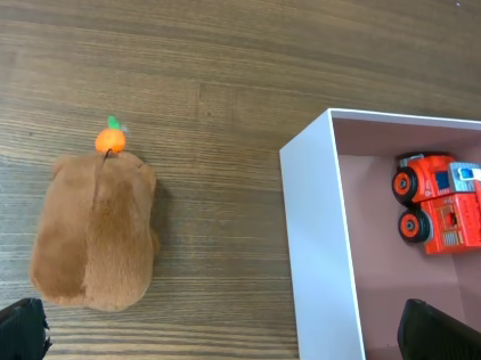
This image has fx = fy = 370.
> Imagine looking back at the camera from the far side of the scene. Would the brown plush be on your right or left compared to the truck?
Right.
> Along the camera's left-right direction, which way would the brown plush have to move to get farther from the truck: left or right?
Left.
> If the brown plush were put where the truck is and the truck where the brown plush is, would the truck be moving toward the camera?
Yes.
